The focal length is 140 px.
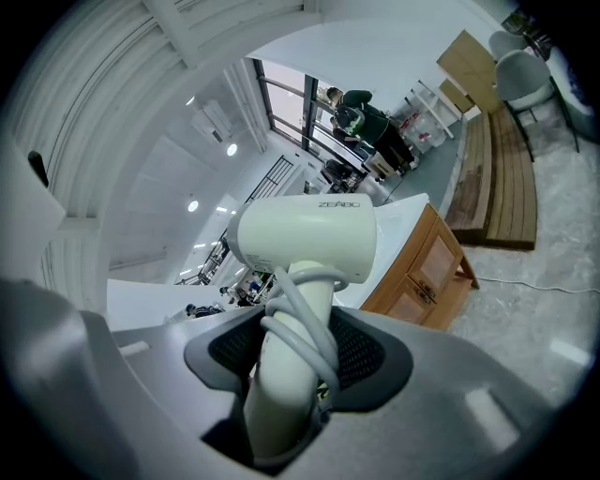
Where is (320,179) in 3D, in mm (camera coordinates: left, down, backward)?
(-1020, -2467, -6010)

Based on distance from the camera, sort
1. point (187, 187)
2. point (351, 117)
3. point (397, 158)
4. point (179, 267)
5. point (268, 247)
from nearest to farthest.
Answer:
point (268, 247)
point (351, 117)
point (397, 158)
point (187, 187)
point (179, 267)

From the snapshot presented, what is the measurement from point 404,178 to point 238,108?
5562 millimetres

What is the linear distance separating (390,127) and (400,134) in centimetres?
35.4

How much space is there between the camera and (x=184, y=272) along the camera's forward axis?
664.6 centimetres

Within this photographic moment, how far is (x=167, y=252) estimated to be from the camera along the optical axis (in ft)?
17.424

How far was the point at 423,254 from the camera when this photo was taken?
41.1 centimetres

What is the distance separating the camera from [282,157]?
613.0cm

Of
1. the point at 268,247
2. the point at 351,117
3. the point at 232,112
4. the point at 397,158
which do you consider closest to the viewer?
the point at 268,247

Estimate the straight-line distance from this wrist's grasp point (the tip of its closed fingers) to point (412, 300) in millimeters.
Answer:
570

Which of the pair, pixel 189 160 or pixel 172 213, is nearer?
pixel 189 160

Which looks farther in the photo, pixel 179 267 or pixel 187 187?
pixel 179 267

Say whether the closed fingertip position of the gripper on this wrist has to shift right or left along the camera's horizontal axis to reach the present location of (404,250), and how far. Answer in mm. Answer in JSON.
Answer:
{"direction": "right", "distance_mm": 371}

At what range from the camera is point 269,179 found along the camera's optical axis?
6.175m

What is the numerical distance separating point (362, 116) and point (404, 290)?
1.917 m

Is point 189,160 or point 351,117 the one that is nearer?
point 351,117

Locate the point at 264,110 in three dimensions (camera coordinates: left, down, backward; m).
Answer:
(1.179, -4.551, -4.094)

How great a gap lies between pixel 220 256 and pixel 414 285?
7.487 m

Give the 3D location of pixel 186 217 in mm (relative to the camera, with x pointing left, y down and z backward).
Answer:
(4987, -758, -5373)

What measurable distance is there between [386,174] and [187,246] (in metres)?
8.599

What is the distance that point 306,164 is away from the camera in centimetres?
558.9

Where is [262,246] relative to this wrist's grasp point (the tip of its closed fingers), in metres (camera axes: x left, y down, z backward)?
(0.017, -0.045, 0.011)

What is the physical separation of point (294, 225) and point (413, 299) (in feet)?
1.978

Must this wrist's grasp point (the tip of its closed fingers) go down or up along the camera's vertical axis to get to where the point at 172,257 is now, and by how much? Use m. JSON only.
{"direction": "down", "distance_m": 1.089}

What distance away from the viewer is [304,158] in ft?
17.185

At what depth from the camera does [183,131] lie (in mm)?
3140

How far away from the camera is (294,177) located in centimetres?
616.8
